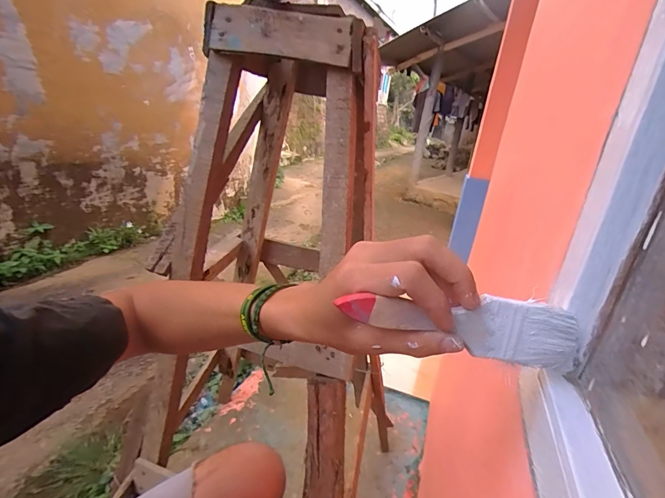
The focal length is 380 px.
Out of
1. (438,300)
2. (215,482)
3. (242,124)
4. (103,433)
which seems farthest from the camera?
(103,433)

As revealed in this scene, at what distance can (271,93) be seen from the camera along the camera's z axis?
79.8 centimetres

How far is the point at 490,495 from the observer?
91.3 cm

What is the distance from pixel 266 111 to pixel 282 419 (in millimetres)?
940

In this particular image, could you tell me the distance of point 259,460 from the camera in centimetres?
53.9

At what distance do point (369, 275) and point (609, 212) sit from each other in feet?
0.557

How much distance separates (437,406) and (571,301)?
43.17 inches

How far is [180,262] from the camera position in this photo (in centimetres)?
60.9

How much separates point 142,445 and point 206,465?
10.15 inches

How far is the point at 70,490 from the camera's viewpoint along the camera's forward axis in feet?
3.359

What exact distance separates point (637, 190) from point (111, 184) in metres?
2.770

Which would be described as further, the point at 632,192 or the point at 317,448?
the point at 317,448

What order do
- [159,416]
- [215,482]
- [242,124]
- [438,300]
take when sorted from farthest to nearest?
[242,124] → [159,416] → [215,482] → [438,300]

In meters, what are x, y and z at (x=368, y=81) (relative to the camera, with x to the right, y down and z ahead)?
(0.054, -0.254, 0.571)

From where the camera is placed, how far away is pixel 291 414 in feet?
4.034

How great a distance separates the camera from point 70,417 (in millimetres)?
1257

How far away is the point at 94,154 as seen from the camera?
2316 mm

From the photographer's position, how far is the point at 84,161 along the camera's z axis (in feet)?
7.468

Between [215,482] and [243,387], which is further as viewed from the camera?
[243,387]

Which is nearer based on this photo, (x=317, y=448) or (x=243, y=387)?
(x=317, y=448)

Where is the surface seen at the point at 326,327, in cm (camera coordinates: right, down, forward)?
(-0.4, 5.8, 27.9)

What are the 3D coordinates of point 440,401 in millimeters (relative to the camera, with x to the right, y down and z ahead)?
(361, 511, 1257)

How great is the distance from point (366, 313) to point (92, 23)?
258.9 centimetres
